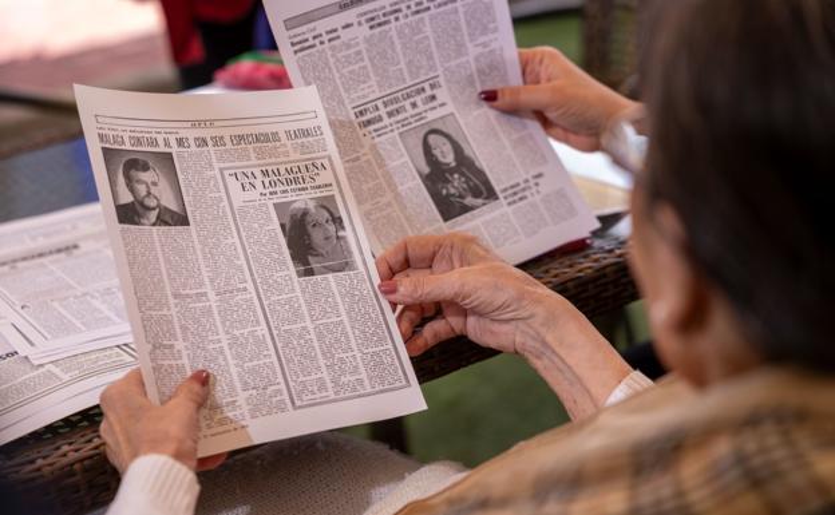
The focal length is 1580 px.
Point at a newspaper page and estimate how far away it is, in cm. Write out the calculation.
Pixel: (245, 262)
Endpoints: (149, 94), (341, 426)
Apparent size = √((341 - 149)² + (426 - 94)²) = 384 px
Physical size ≈ 30.0 cm
Distance = focal length × physical size / apparent size = 1580 × 30.0 / 384 = 123.4 cm
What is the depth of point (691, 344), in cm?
95.8
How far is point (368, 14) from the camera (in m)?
1.364
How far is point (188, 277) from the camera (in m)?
1.218
